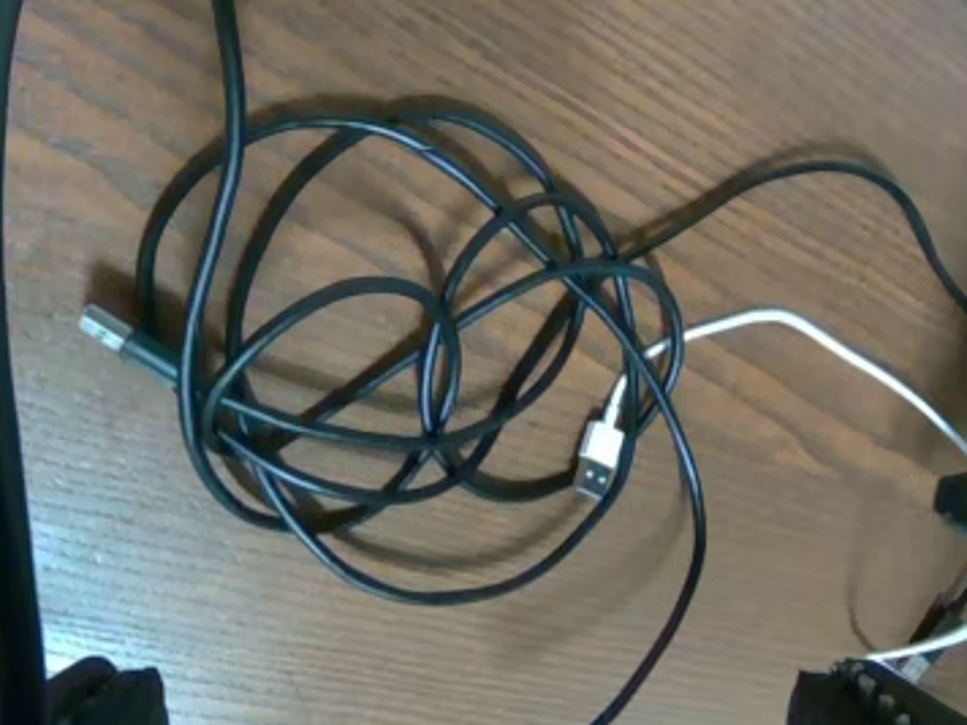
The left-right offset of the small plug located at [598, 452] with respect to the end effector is 4 cm to the right.
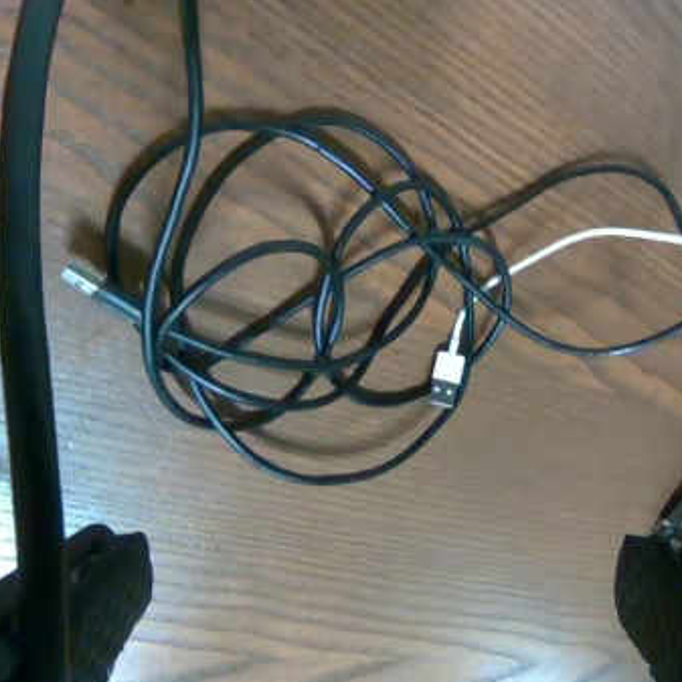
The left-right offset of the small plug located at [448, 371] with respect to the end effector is 3 cm to the right.
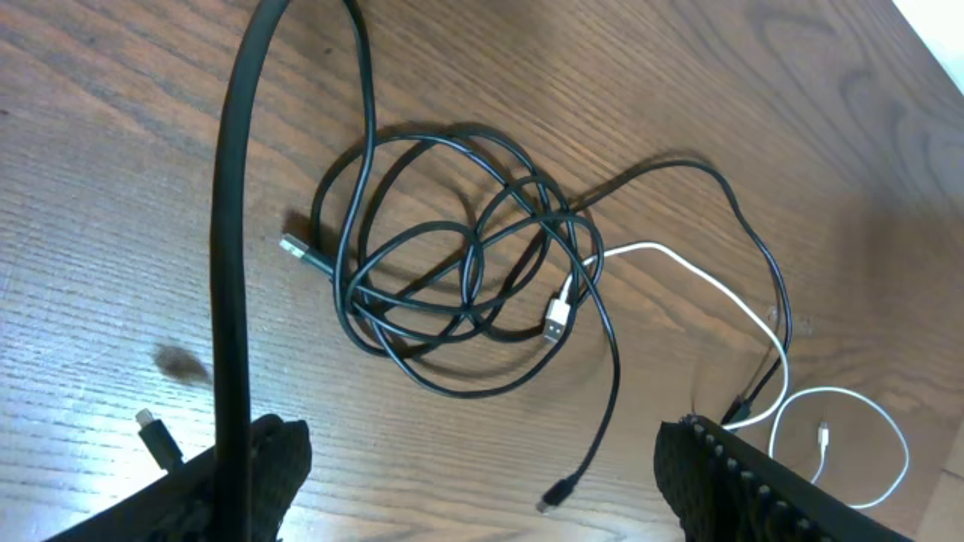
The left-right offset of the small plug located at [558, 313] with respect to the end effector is 5 cm to the right.
